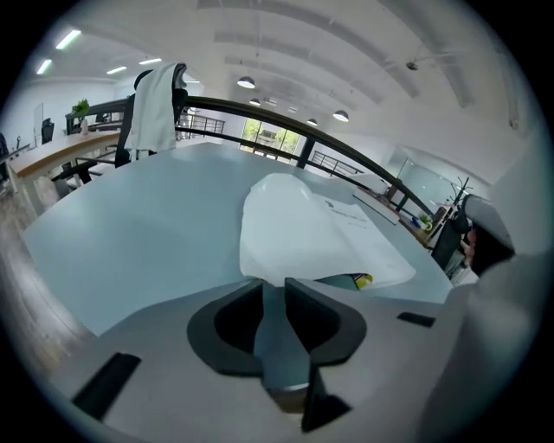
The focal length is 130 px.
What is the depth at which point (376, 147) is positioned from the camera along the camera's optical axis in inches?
128.54

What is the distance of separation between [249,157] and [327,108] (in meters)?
6.350

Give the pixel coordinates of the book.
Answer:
(303, 229)

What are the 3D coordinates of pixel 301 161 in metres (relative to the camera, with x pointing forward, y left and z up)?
(0.899, -0.185, 0.412)

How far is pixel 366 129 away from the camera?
3594 mm

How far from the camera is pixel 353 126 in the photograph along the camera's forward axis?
4185 mm

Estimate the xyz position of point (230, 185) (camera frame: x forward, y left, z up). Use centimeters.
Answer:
(29.8, 10.9, 7.7)

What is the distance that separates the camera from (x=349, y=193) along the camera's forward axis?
2.131 feet

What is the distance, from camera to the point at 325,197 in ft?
1.442

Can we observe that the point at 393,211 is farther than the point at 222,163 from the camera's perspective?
Yes

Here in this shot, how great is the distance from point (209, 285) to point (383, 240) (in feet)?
1.358

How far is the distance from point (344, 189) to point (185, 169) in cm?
73.3

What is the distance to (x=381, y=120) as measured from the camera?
9.664ft

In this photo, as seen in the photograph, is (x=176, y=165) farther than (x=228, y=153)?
No

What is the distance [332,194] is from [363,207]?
0.601ft

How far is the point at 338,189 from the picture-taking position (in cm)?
61.9

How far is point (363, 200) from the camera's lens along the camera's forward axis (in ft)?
1.977

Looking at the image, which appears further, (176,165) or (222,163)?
(222,163)
